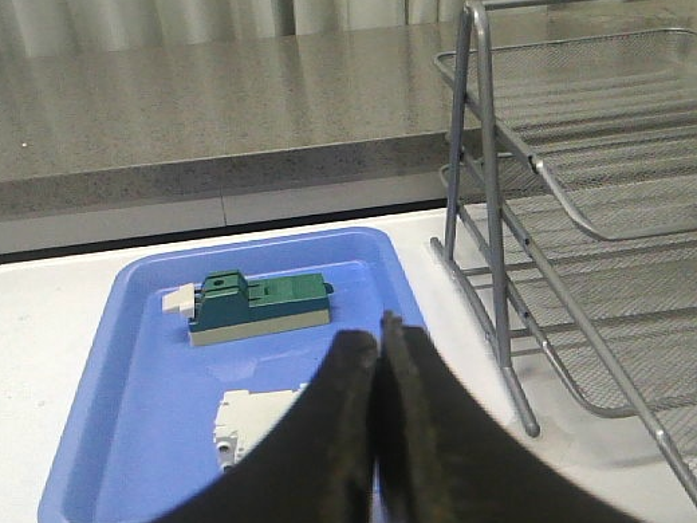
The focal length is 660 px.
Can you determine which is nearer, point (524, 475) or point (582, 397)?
point (524, 475)

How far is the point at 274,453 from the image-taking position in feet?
0.26

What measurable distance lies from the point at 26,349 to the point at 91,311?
6.4 cm

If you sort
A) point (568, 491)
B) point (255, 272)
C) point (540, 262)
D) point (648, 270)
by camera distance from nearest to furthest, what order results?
point (568, 491) → point (540, 262) → point (648, 270) → point (255, 272)

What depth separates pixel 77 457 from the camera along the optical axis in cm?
44.4

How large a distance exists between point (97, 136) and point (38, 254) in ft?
0.52

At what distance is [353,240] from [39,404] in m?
0.31

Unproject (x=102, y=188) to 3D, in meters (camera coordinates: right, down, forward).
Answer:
(-0.261, -0.078, 0.711)

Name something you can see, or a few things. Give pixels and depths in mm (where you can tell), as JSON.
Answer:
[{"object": "rack", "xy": [646, 211]}, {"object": "box", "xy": [255, 421], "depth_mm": 440}, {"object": "block", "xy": [259, 303], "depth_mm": 568}]

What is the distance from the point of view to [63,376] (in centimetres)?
56.4

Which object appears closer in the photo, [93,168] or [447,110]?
[93,168]

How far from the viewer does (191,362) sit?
1.832 ft

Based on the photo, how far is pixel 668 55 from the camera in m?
0.66

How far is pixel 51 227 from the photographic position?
731 mm

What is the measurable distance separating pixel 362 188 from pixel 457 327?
0.798 ft

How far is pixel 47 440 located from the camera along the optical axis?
1.647ft

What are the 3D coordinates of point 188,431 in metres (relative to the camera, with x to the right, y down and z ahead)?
(-0.115, 0.121, 0.490)

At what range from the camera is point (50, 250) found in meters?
0.75
